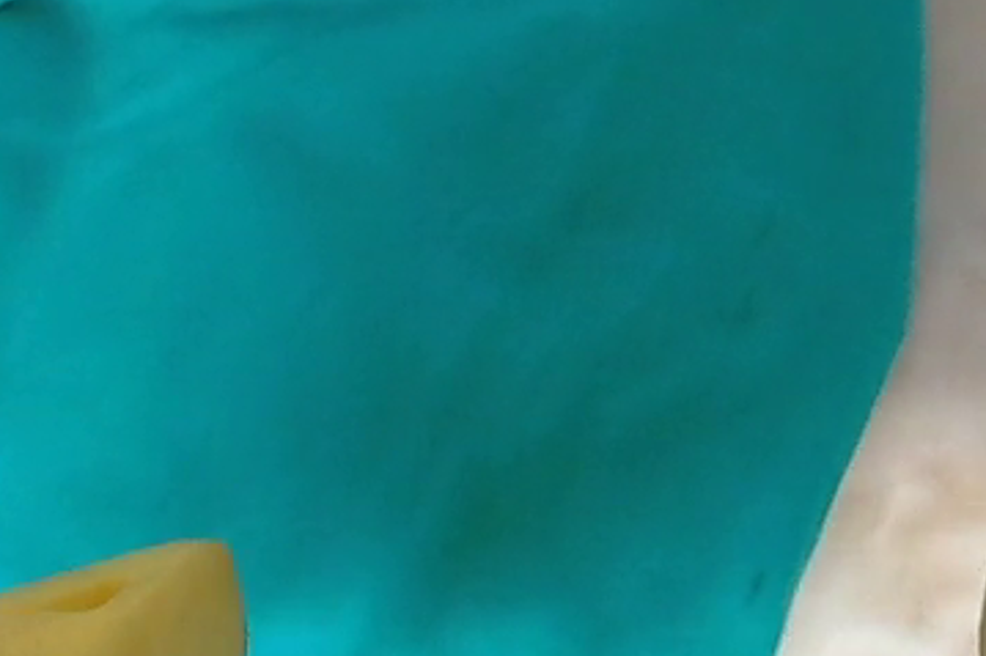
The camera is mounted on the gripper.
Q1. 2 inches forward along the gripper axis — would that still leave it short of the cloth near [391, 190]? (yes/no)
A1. yes

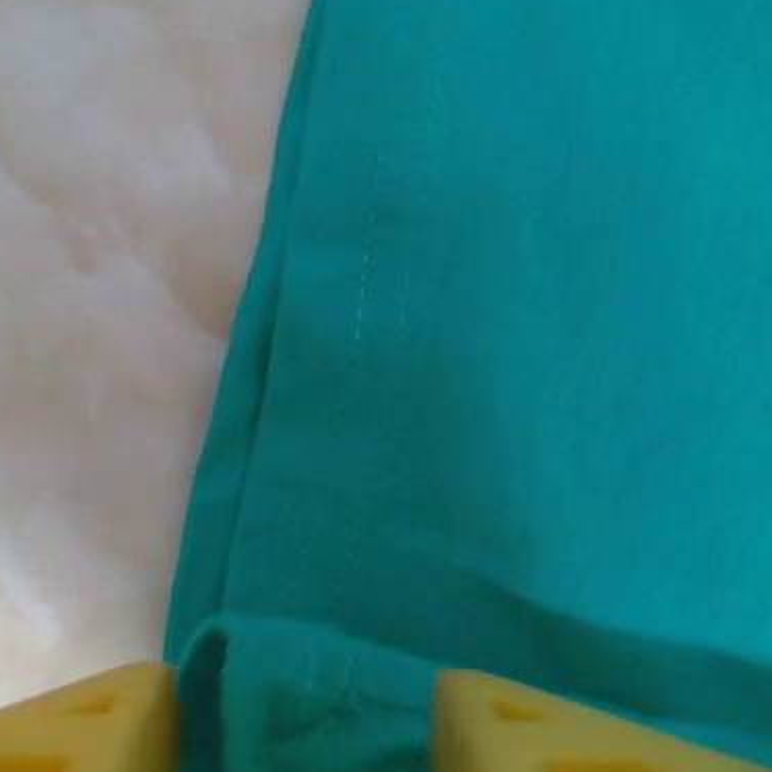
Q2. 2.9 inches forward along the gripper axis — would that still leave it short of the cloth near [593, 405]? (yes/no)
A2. no

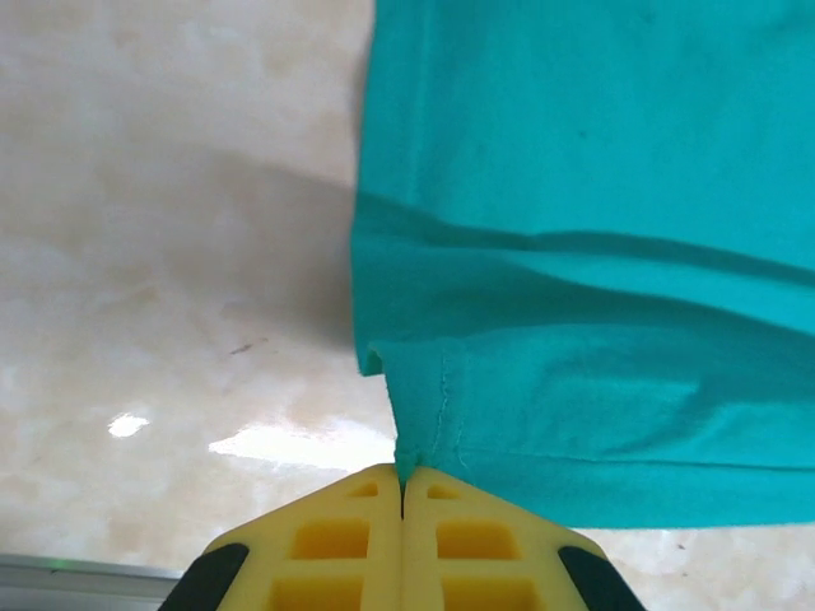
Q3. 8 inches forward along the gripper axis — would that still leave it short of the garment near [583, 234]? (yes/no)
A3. no

